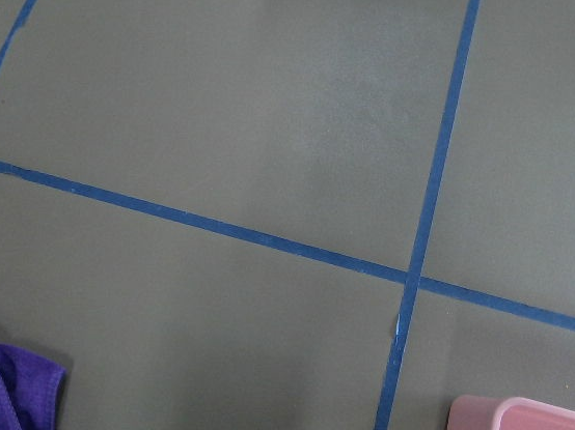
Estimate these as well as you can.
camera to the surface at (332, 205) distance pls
~39.9 centimetres.
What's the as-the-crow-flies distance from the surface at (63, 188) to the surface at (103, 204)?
~3.8 centimetres.
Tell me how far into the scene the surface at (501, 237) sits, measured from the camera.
~39.1 centimetres.
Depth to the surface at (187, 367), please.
~37.1 centimetres.
